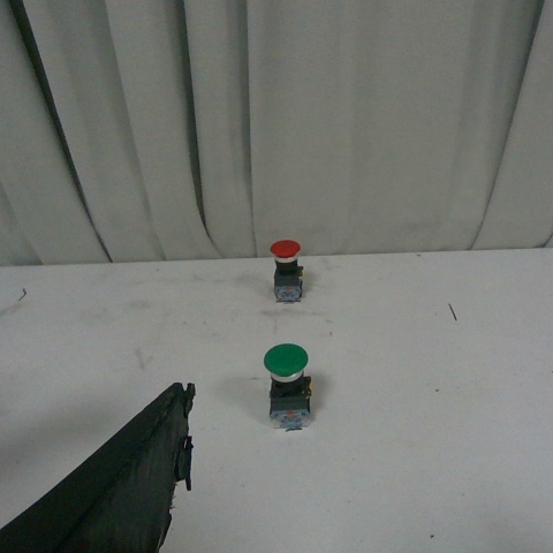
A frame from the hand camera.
axial distance tip to the green button near column 287, row 386 - 221 mm
lateral correction for the green button near column 287, row 386 - Left
